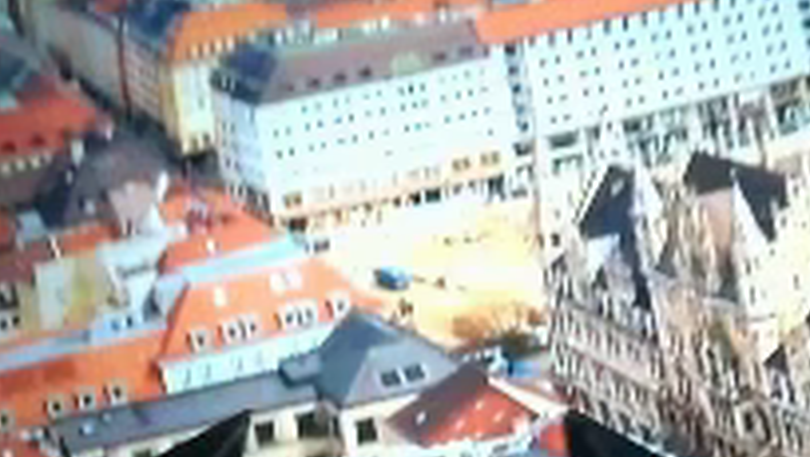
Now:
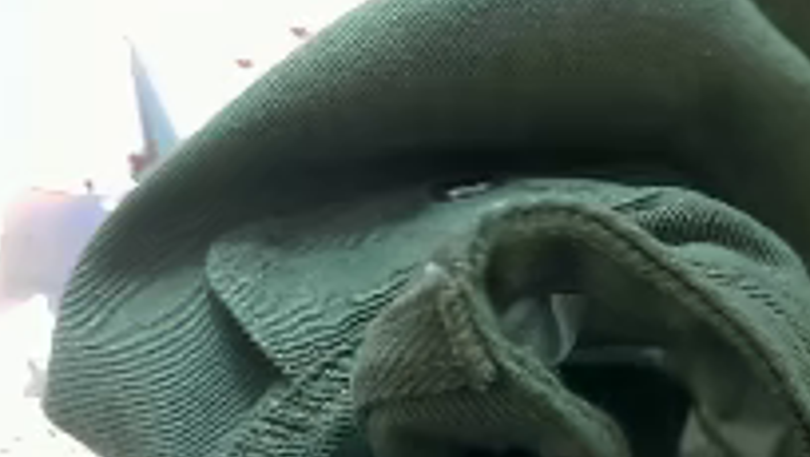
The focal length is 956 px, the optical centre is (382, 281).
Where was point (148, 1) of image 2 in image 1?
out of view
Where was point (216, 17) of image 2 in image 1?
out of view
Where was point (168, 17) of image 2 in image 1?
out of view
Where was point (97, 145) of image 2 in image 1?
out of view
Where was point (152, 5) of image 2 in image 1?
out of view
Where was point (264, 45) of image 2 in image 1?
out of view
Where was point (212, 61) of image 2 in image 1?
out of view
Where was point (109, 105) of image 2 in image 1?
out of view
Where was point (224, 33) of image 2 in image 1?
out of view
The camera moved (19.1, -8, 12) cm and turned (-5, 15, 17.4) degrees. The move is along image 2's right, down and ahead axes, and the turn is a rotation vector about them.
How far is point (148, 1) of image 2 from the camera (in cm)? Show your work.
Same point in image 1: out of view, so can't triangulate
Depth ≈ 28.1 cm
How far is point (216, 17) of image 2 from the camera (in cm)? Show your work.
Same point in image 1: out of view, so can't triangulate
Depth ≈ 28.1 cm
